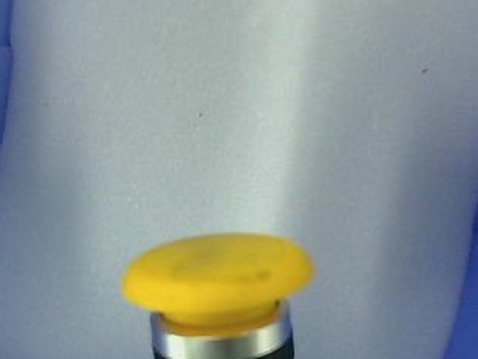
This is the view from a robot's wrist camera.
length the yellow button at (x=212, y=284) please Roughly 1.5 in
What depth would a depth sensor at the camera report for the yellow button at (x=212, y=284)? Roughly 5.7 in
